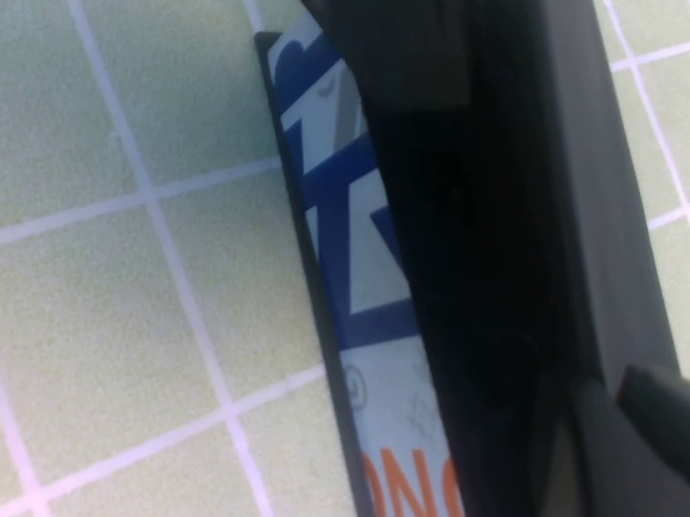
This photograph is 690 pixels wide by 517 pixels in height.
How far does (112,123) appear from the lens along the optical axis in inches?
5.92

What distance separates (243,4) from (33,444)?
0.104 meters

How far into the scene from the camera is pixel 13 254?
13.6cm

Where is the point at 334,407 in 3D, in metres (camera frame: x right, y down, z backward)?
(-0.002, 0.032, -0.160)

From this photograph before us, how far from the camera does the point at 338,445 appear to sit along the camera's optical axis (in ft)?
0.522

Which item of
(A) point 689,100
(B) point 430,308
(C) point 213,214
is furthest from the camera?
(A) point 689,100

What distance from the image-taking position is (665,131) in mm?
241

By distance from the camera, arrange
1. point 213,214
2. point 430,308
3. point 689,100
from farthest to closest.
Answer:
point 689,100 → point 213,214 → point 430,308

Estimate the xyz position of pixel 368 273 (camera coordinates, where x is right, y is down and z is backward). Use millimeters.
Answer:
(5, 3, -147)

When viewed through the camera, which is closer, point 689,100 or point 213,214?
point 213,214

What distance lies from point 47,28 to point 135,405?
7.5cm

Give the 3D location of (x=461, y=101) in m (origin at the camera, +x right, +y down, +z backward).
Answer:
(0.020, -0.027, -0.134)

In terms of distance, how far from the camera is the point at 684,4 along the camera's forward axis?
260 millimetres

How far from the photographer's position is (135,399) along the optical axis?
0.462ft

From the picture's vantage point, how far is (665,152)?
238mm

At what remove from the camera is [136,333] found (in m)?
0.143

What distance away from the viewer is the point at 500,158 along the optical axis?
5.39 inches

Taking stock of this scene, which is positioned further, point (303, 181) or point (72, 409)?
point (303, 181)

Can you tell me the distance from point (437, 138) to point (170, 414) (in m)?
0.072

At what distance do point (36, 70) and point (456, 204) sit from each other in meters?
0.084

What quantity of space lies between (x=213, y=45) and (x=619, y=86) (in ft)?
0.431

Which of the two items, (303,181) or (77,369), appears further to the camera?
(303,181)

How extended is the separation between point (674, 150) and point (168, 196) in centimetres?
16.5
